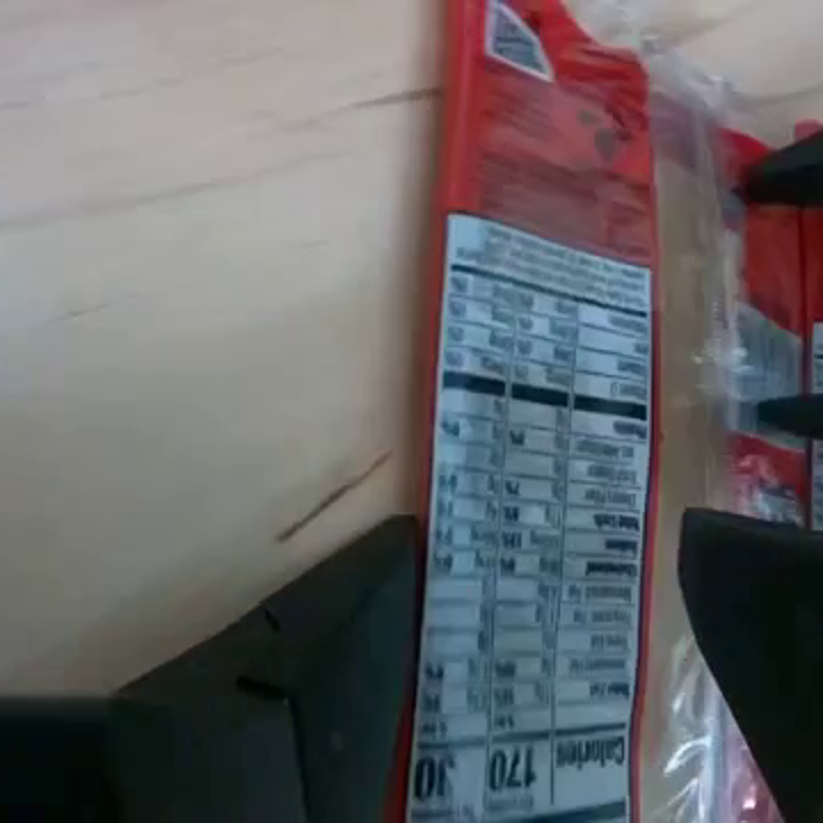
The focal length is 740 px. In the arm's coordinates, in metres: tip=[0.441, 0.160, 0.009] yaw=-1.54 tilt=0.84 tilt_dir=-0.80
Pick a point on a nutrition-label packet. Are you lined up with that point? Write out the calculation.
Nutrition-label packet: at (524, 689)
Spot straight below the gripper: (527, 549)
Gap right in the picture ≈ 0.001 m
Gap up in the picture ≈ -0.021 m
Picture right, in the arm's axes = (cos(yaw), sin(yaw)) = (cos(-1.54), sin(-1.54)) = (0.031, -1.000)
Picture up, in the arm's axes = (-sin(yaw), cos(yaw)) = (1.000, 0.031)
Move = gap right × picture right + gap up × picture up = 0.001 × (0.031, -1.000) + (-0.021) × (1.000, 0.031) = (-0.021, -0.002) m
Target = tip + move = (0.441, 0.160) + (-0.021, -0.002) = (0.420, 0.158) m
Length of the move = √((-0.021)² + (-0.002)²) = 0.021 m
Lined up (within 0.02 m)? 0.021 ≥ 0.02, so no
